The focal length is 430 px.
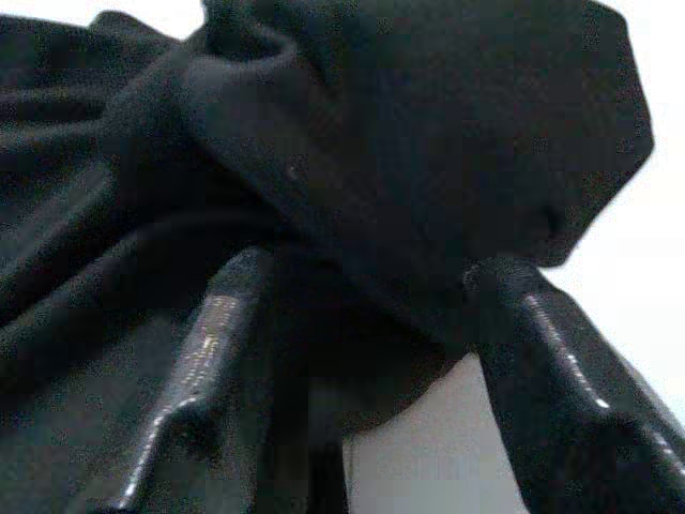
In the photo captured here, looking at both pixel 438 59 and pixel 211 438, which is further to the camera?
pixel 438 59

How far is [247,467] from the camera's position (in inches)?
2.73

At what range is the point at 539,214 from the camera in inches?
4.08

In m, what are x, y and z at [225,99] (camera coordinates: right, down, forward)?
(-0.022, -0.028, 0.080)

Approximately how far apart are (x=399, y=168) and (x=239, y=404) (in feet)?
0.192

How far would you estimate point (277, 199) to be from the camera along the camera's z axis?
3.44 inches

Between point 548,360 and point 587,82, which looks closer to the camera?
point 548,360

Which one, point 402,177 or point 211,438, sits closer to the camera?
point 211,438

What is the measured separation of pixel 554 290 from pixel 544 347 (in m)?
0.013

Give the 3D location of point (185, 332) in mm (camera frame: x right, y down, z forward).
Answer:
(-24, 12, 65)

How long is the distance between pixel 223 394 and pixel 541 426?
0.154 feet

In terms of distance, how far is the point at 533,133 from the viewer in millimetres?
97

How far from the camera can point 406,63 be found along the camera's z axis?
92mm

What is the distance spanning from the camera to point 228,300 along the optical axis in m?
0.071

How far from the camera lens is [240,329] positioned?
67 mm

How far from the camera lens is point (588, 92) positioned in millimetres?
103

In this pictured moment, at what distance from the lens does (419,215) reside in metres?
0.099

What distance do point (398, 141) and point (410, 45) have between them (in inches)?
0.78

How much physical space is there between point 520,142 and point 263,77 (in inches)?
2.24

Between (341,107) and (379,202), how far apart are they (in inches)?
0.85

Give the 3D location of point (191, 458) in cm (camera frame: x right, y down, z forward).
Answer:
(-2.0, 2.7, 5.8)
